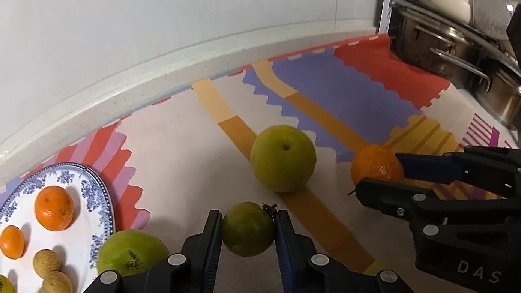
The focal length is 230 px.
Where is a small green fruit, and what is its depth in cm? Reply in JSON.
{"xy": [248, 229], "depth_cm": 10.2}
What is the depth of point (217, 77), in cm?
28.4
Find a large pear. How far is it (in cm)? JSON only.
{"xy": [283, 158], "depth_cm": 15.0}
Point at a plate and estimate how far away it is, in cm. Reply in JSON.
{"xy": [101, 193], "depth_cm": 17.2}
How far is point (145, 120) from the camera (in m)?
0.247
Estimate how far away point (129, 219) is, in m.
0.168
